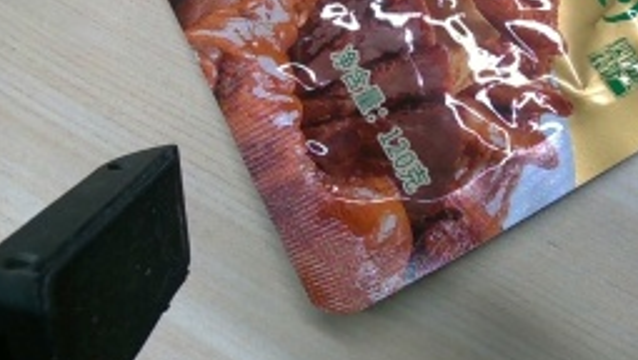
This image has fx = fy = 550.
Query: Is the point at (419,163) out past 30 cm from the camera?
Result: no
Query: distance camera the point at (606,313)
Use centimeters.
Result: 12.8 cm
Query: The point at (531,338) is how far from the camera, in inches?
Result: 5.1 in
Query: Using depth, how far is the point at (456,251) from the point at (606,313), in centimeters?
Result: 4.0 cm
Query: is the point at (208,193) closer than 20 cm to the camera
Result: yes
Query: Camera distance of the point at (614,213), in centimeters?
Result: 13.2 cm
